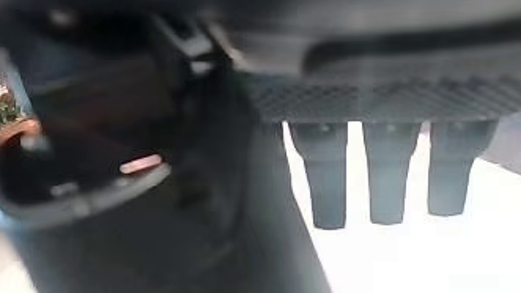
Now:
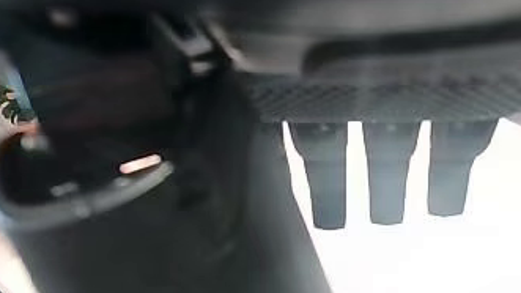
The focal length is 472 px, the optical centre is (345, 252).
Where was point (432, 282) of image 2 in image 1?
out of view
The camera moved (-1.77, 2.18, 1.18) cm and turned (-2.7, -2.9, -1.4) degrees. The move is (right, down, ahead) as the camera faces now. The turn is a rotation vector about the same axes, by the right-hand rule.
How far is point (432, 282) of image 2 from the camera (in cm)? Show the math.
Match in image 1: out of view, so can't triangulate
Estimated depth: about 77.0 cm
